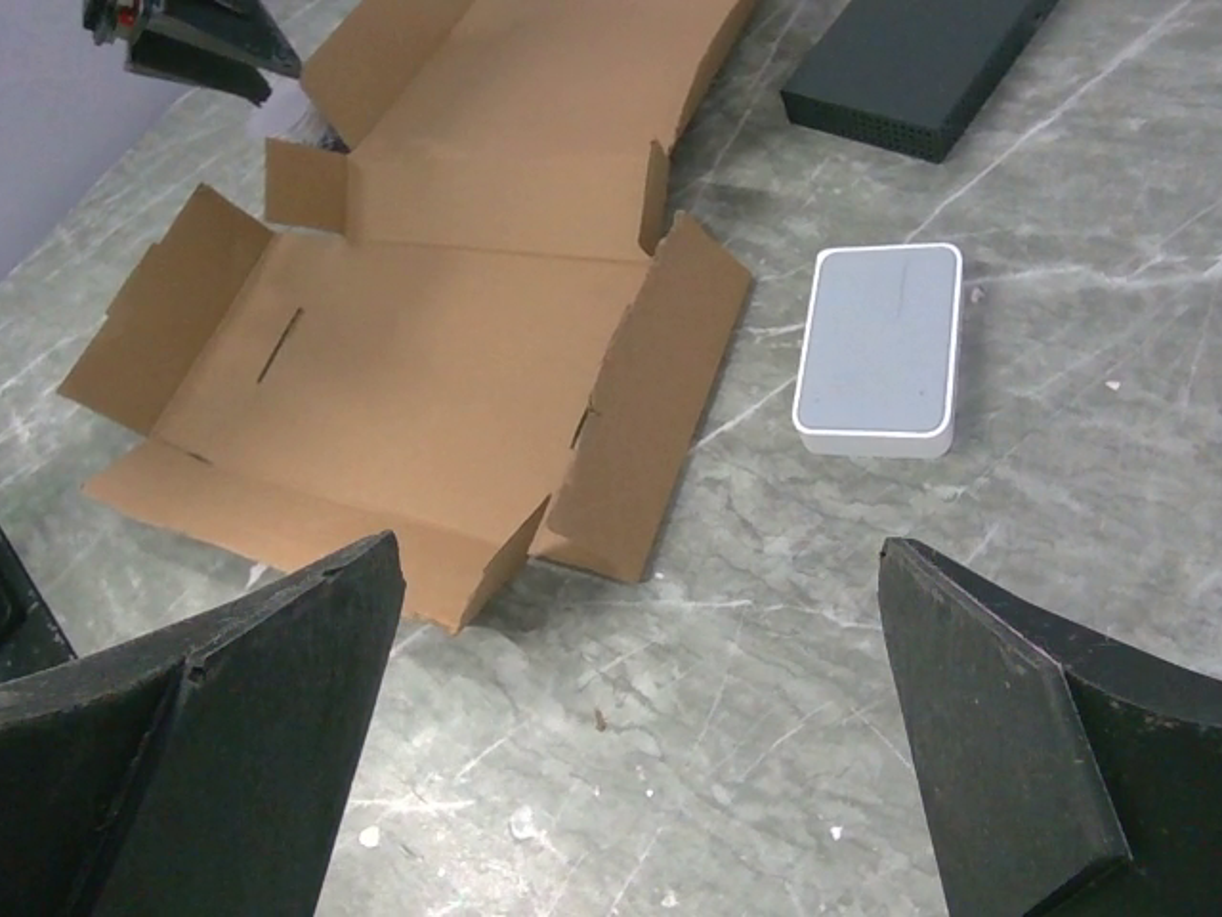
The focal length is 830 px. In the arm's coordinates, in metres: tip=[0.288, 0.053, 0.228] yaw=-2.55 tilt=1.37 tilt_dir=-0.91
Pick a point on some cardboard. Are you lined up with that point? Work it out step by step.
Cardboard: pixel (428, 373)
Spot straight below the gripper: (841, 745)
Error right in the picture ≈ -0.227 m
Error up in the picture ≈ 0.225 m
Picture right, in the arm's axes = (cos(yaw), sin(yaw)) = (cos(-2.55), sin(-2.55)) = (-0.830, -0.558)
Picture up, in the arm's axes = (-sin(yaw), cos(yaw)) = (0.558, -0.830)
Move = error right * picture right + error up * picture up = -0.227 * (-0.830, -0.558) + 0.225 * (0.558, -0.830) = (0.314, -0.060) m
New position = tip + move = (0.288, 0.053) + (0.314, -0.060) = (0.602, -0.007) m
Distance to move = sqrt(0.314^2 + (-0.060)^2) = 0.320 m
Lined up (within 0.02 m)? 0.320 >= 0.02, so no
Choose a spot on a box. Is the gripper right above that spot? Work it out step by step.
Box: pixel (873, 400)
Spot straight below the gripper: (841, 745)
Error right in the picture ≈ 0.031 m
Error up in the picture ≈ 0.142 m
Picture right, in the arm's axes = (cos(yaw), sin(yaw)) = (cos(-2.55), sin(-2.55)) = (-0.830, -0.558)
Picture up, in the arm's axes = (-sin(yaw), cos(yaw)) = (0.558, -0.830)
Move = error right * picture right + error up * picture up = 0.031 * (-0.830, -0.558) + 0.142 * (0.558, -0.830) = (0.054, -0.135) m
New position = tip + move = (0.288, 0.053) + (0.054, -0.135) = (0.342, -0.082) m
Distance to move = sqrt(0.054^2 + (-0.135)^2) = 0.145 m
Lined up (within 0.02 m)? 0.145 >= 0.02, so no
